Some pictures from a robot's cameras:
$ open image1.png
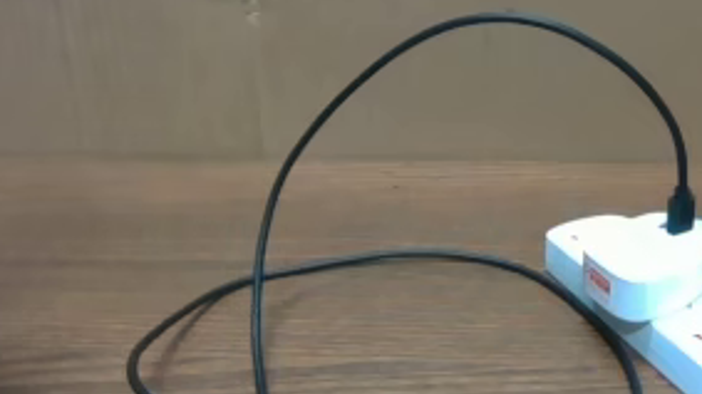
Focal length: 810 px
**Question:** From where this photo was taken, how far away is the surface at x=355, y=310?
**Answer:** 45.3cm

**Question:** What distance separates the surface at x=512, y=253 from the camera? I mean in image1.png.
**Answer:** 49.3cm

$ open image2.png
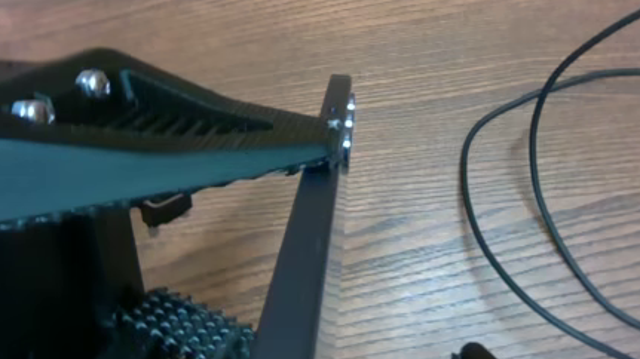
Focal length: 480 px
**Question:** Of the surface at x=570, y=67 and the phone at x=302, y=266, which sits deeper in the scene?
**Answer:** The surface at x=570, y=67

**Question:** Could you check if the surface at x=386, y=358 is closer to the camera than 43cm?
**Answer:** Yes

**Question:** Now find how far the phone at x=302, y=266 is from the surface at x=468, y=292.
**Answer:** 25.3cm

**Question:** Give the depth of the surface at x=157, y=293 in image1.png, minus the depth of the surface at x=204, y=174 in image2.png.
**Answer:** 38.6cm

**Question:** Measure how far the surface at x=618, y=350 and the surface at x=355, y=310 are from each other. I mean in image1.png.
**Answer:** 14.5cm

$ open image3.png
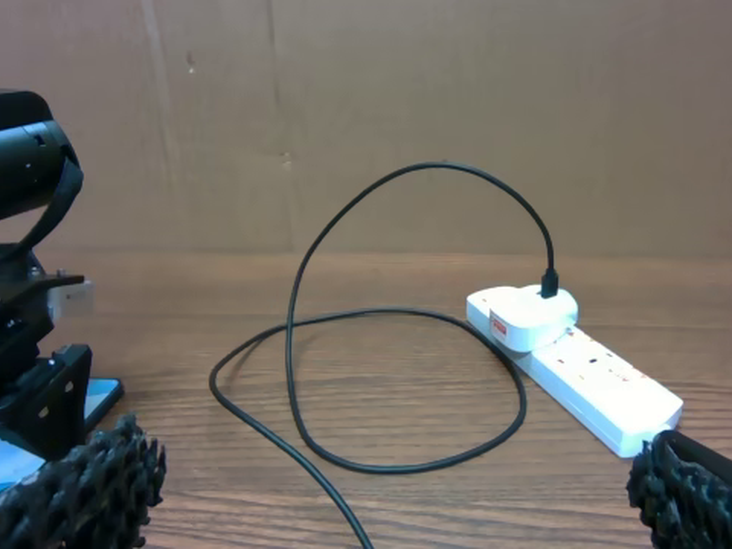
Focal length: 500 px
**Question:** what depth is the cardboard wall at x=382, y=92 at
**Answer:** 55.6cm

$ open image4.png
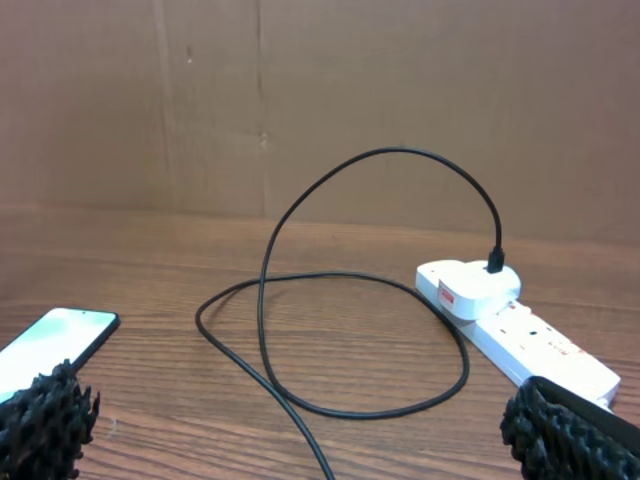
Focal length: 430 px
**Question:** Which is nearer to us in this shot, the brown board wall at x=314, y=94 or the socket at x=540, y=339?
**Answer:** The socket

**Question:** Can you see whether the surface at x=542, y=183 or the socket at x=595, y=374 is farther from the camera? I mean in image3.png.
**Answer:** The surface at x=542, y=183

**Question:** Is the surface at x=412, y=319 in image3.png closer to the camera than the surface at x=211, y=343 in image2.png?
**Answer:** No

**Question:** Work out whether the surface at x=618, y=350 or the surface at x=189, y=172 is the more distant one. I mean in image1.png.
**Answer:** The surface at x=189, y=172

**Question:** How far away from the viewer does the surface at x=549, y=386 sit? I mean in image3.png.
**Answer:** 37.1cm

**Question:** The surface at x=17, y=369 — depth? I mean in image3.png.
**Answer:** 29.1cm

